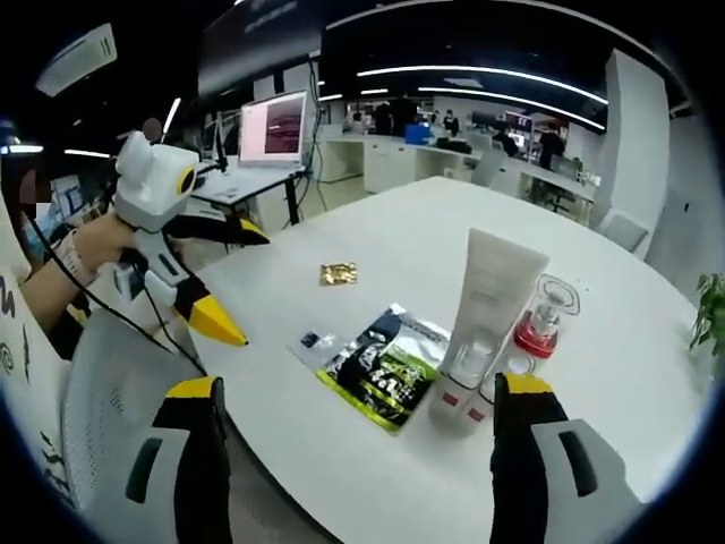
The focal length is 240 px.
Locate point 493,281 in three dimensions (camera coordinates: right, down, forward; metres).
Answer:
(0.097, 0.006, 0.154)

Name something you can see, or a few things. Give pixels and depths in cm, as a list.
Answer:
- red collar (543,329): 13.7 cm
- tall white tube (493,295): 15.7 cm
- green-black sachet (391,367): 27.1 cm
- screen (273,127): 61.3 cm
- white table (385,232): 56.9 cm

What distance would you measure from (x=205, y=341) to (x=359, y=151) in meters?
3.890

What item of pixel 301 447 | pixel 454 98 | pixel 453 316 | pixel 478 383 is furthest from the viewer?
pixel 454 98

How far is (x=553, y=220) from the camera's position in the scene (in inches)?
27.01

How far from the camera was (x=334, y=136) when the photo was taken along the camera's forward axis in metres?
3.261

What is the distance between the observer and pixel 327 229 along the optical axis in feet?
1.953

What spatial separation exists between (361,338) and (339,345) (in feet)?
0.103

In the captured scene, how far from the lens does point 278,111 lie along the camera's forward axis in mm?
584

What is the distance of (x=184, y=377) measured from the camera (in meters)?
0.223

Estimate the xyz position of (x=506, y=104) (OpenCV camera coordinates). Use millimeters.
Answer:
(3047, -3461, 3305)

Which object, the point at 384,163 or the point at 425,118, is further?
the point at 425,118

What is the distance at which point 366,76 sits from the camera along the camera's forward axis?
399.0 centimetres

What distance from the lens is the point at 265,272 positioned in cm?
44.9

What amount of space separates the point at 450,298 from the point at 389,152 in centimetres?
262.0

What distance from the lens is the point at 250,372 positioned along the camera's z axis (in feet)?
0.879

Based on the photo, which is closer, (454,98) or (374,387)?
(374,387)

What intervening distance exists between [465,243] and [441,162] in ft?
8.432
